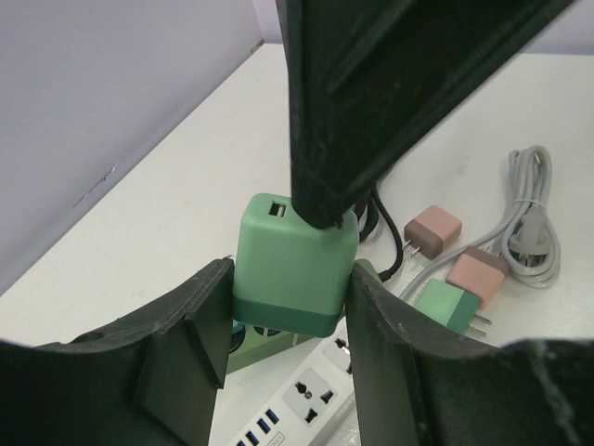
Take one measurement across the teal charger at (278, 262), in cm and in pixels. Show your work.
Real span ≈ 3.8 cm
Edges: (236, 255), (349, 276)
Span in the image = sqrt((349 - 236)^2 + (276 - 255)^2) = 115 px
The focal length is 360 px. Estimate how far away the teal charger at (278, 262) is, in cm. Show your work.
Distance from the camera = focal length * real span / span in the image = 360 * 3.8 / 115 = 11.9 cm
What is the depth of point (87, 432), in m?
0.054
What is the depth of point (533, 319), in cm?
31.7
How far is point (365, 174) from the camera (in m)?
0.091
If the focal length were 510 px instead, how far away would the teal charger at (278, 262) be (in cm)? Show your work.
Distance from the camera = focal length * real span / span in the image = 510 * 3.8 / 115 = 16.9 cm
